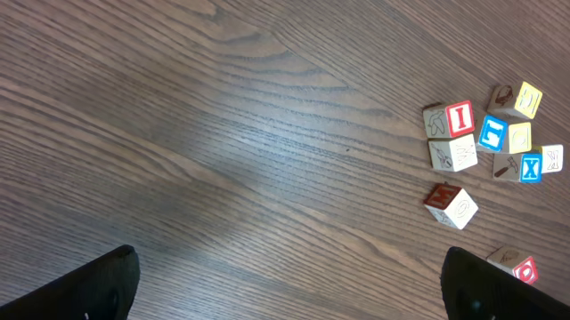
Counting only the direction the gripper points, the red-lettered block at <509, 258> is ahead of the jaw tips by 17.2 cm.
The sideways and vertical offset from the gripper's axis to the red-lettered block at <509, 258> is 25.3 cm right and 16.9 cm down.
